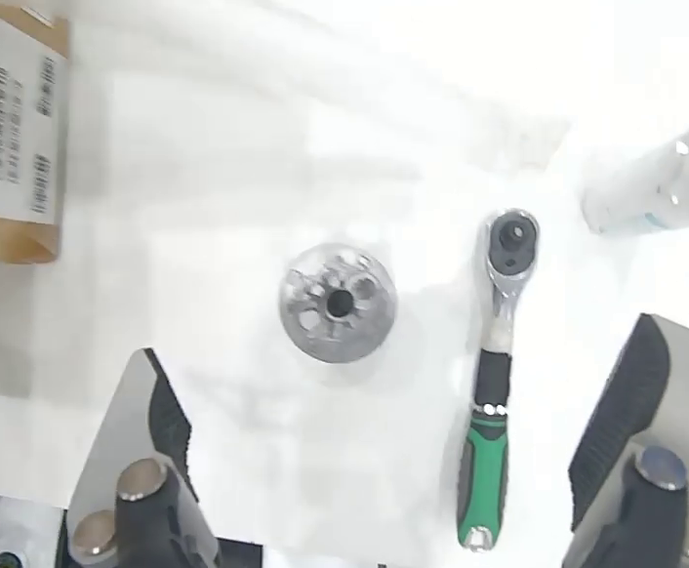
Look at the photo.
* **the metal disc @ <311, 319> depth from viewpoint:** 0.237 m
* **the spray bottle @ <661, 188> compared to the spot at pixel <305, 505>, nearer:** the spray bottle @ <661, 188>
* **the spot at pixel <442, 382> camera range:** 0.280 m
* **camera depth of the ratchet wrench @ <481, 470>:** 0.263 m
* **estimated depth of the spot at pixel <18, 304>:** 0.329 m
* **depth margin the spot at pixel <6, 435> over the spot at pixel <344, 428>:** 0.044 m
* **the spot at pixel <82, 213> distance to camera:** 0.317 m
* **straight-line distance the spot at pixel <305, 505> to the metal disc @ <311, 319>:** 0.141 m
